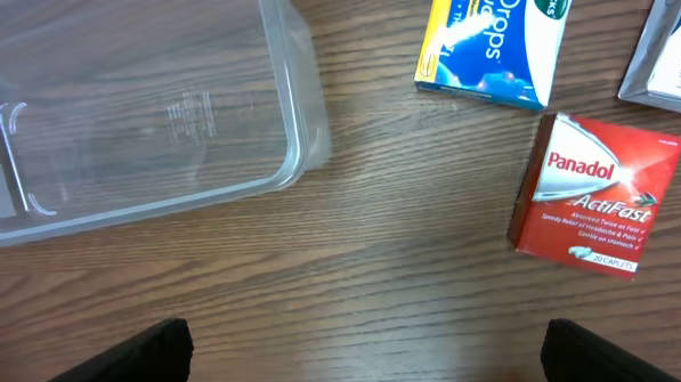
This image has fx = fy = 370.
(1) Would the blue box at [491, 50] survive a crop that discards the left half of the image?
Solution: Yes.
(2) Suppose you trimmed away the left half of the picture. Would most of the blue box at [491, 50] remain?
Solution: Yes.
